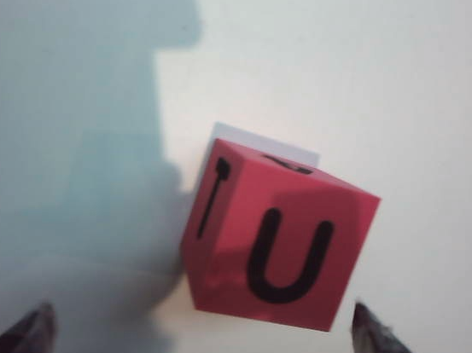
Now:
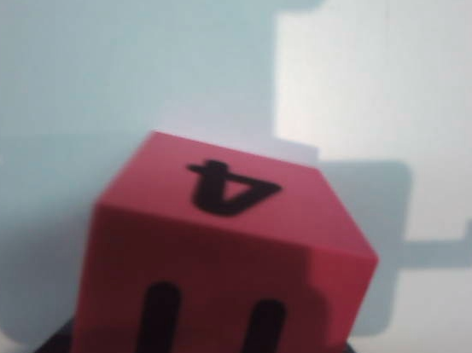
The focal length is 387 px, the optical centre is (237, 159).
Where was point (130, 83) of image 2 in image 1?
[195, 99]
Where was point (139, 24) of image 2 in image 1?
[207, 61]
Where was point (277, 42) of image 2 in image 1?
[290, 84]
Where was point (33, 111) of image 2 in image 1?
[124, 110]
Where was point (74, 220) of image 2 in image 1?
[136, 193]
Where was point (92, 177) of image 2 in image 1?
[156, 162]
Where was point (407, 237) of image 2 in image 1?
hidden
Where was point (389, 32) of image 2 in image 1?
[353, 87]
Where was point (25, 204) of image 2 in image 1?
[101, 178]
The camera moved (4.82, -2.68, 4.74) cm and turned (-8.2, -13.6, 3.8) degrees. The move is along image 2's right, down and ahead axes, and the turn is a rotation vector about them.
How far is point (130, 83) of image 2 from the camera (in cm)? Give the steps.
Same point in image 1: (195, 99)
Lens distortion: small
With the camera's turn undone = (195, 99) rotated by (8.2, 13.6, -3.8) degrees = (282, 40)
Parallax in x = 282 - 130 = 152 px
Pixels from centre = 282 - 237 = 45 px
Depth = (focal length × move right - pixels from centre × move ahead) / parallax = (387 × 4.82 - 45 × 4.74) / 152 = (1865.34 - 213.3) / 152 = 1652.04 / 152 = 10.9 cm
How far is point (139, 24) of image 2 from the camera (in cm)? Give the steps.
Same point in image 1: (207, 61)
Lens distortion: small
With the camera's turn undone = (207, 61) rotated by (8.2, 13.6, -3.8) degrees = (292, -3)
Parallax in x = 292 - 139 = 153 px
Pixels from centre = 292 - 237 = 55 px
Depth = (focal length × move right - pixels from centre × move ahead) / parallax = (387 × 4.82 - 55 × 4.74) / 153 = (1865.34 - 260.7) / 153 = 1604.64 / 153 = 10.5 cm
